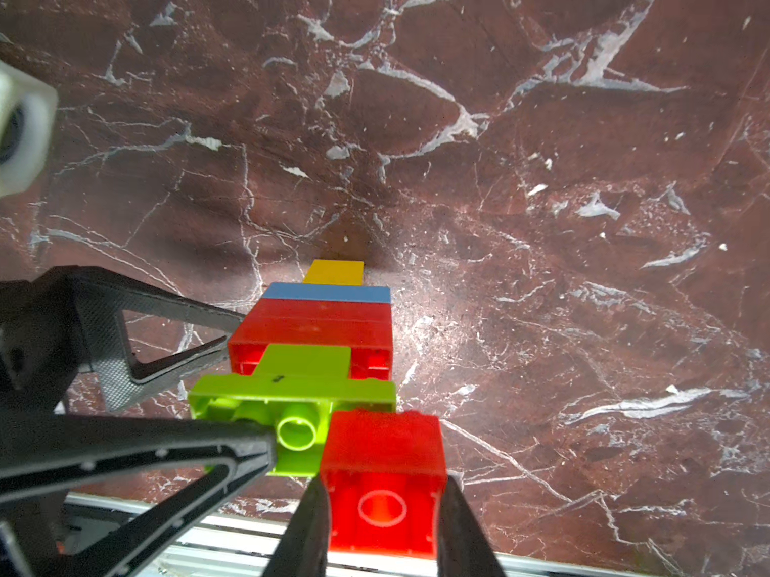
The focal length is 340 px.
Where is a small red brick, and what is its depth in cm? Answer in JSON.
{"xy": [384, 445], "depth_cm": 9.2}
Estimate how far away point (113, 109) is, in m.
0.193
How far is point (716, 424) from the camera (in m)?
0.264
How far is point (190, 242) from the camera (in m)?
0.221
